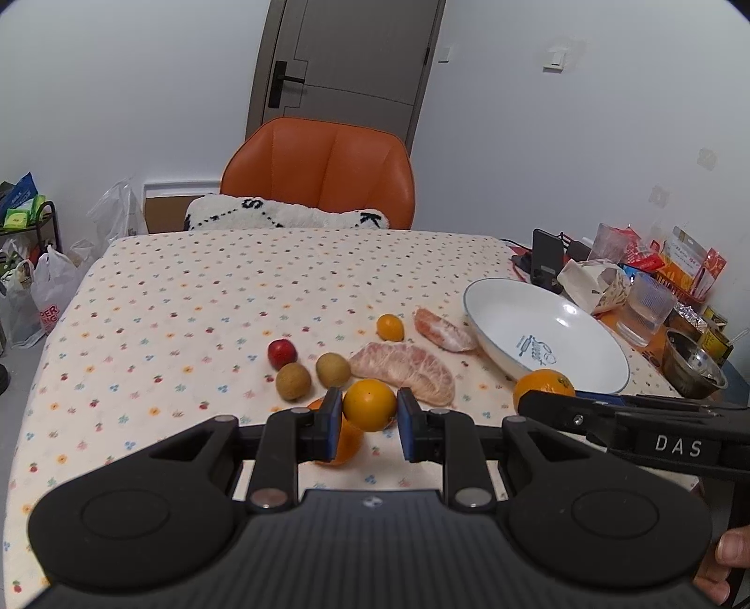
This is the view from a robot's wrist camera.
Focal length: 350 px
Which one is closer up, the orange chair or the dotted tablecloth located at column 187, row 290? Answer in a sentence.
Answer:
The dotted tablecloth is nearer.
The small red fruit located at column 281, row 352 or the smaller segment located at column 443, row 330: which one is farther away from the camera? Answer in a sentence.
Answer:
The more distant is the smaller segment.
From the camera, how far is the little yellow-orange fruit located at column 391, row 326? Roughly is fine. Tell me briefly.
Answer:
Maybe 0.32 m.
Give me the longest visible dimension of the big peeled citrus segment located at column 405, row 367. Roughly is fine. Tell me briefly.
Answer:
0.08 m end to end.
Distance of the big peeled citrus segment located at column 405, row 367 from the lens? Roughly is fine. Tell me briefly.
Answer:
0.28 m, roughly.
